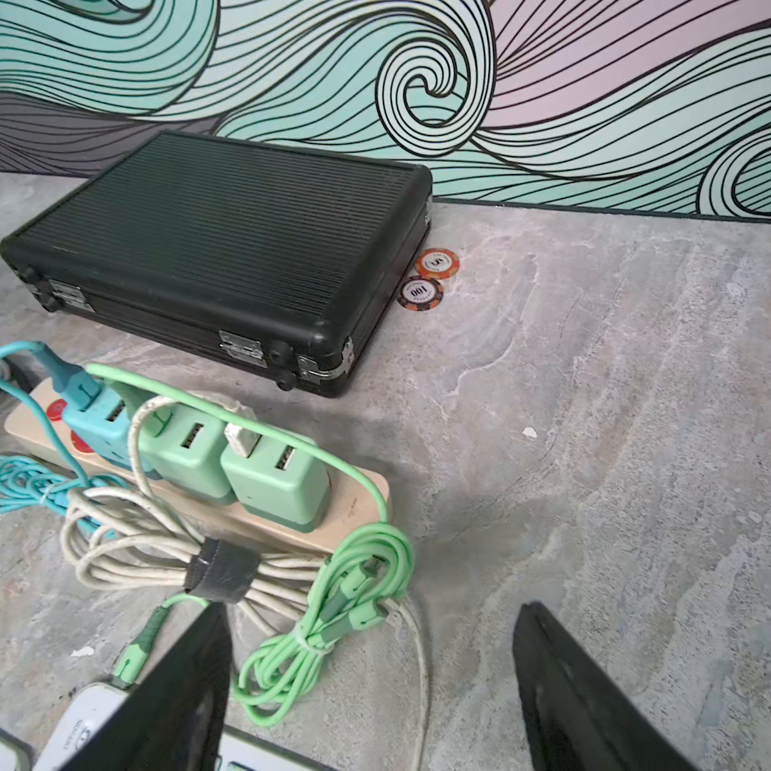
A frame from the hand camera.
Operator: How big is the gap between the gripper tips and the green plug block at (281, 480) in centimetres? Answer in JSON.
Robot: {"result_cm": 10}
